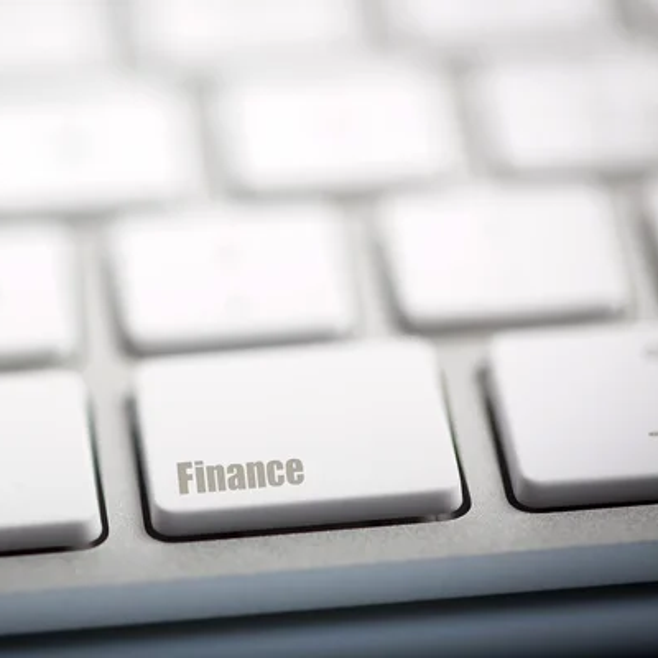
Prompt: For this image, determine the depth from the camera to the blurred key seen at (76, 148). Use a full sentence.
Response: The camera is separated from the blurred key seen at (76, 148) by 4.3 in.

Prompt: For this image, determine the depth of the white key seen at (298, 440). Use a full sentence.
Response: The camera is separated from the white key seen at (298, 440) by 3.9 in.

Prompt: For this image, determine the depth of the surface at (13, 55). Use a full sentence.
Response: The camera is separated from the surface at (13, 55) by 4.5 in.

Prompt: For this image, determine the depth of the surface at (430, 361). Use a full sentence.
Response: The camera is separated from the surface at (430, 361) by 4.0 in.

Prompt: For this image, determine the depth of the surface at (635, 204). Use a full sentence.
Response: The camera is separated from the surface at (635, 204) by 4.3 in.

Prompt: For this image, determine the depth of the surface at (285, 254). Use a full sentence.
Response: The camera is separated from the surface at (285, 254) by 4.1 in.

